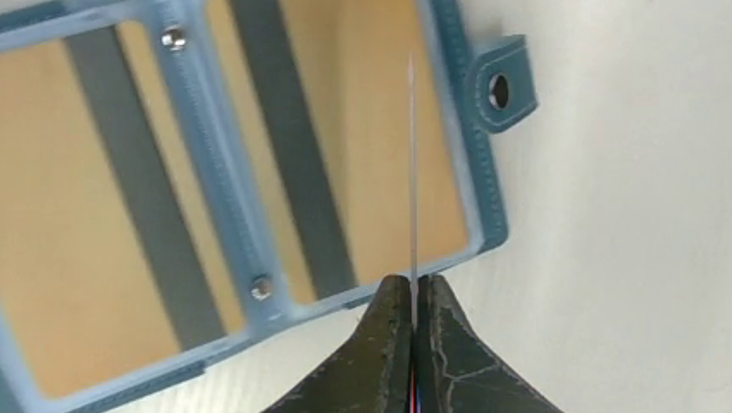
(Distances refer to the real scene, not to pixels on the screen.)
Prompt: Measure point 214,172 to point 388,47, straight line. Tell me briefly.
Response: Around 0.057 metres, point to point.

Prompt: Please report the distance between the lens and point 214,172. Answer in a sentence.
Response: The camera is 0.195 metres from point 214,172.

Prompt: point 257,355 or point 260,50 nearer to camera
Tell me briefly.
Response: point 260,50

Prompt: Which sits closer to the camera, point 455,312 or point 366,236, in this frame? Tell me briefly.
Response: Should be point 455,312.

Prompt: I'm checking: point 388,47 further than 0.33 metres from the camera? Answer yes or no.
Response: no

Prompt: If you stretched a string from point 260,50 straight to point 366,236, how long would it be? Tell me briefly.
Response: Straight line: 0.059 metres.

